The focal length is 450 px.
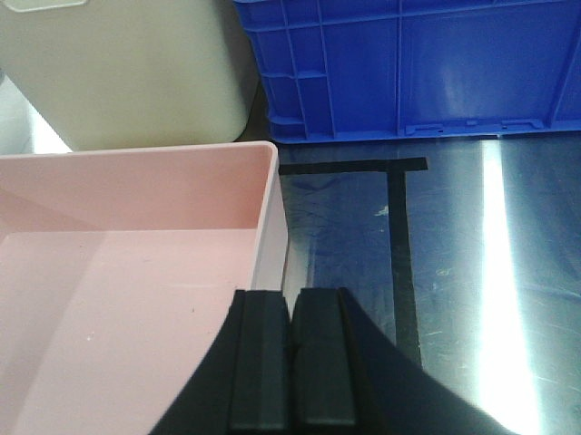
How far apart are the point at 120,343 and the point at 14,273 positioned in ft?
0.50

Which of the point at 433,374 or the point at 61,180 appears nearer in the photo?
the point at 433,374

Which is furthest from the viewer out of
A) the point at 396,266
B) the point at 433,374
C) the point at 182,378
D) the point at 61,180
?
the point at 61,180

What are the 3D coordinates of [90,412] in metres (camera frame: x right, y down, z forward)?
(-0.144, 0.151, 0.325)

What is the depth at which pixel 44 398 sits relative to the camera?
0.34 m

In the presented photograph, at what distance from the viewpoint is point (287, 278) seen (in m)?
0.38

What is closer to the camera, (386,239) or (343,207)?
(386,239)

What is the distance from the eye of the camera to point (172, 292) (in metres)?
0.38

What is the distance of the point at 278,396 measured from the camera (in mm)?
78

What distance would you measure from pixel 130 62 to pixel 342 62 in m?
0.19

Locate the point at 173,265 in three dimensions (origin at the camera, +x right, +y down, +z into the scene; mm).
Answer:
(-103, 56, 399)

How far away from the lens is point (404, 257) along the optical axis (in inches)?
14.71

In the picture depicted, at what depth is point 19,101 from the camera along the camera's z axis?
690 millimetres

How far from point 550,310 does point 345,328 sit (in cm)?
28.9

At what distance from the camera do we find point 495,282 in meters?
0.35

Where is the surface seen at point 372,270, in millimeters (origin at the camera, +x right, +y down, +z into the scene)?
(68, 56, 371)

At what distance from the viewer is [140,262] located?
41.0cm

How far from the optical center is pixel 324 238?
40.1cm

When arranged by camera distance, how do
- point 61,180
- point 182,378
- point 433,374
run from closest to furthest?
point 433,374 < point 182,378 < point 61,180

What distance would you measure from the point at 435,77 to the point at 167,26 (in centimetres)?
23.8

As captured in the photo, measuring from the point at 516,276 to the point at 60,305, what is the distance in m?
0.38

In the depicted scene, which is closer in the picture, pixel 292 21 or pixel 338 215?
pixel 292 21

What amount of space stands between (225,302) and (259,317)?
275mm
